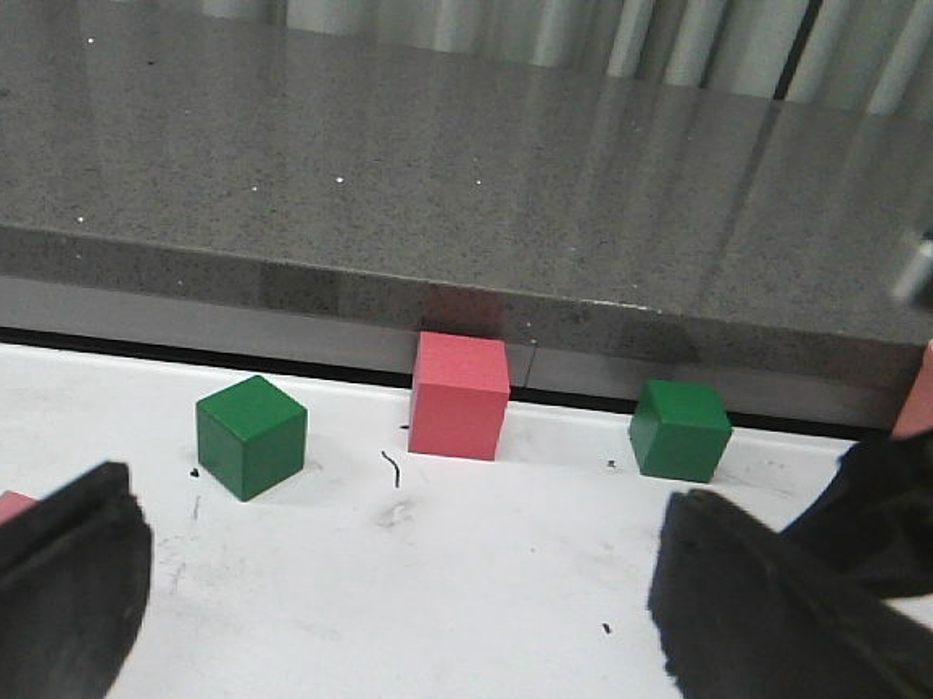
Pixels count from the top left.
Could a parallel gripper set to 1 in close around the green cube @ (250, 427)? no
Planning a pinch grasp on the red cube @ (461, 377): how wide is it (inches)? 2.4 in
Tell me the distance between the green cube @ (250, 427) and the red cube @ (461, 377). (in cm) 13.8 cm
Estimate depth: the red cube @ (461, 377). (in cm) 51.0 cm
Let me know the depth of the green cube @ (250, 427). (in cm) 46.2 cm
